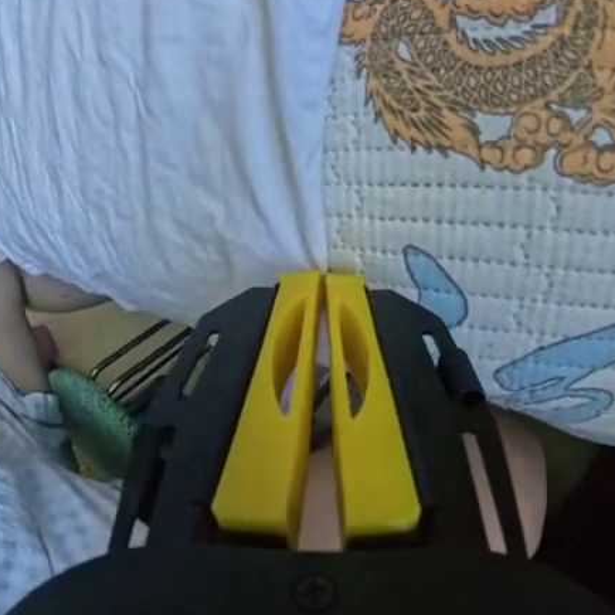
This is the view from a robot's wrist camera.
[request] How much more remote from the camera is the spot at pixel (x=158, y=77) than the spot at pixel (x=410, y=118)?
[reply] 4.7 centimetres.
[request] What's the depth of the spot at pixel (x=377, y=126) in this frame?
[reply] 13.1 centimetres.
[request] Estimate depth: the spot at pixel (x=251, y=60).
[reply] 14.3 centimetres.
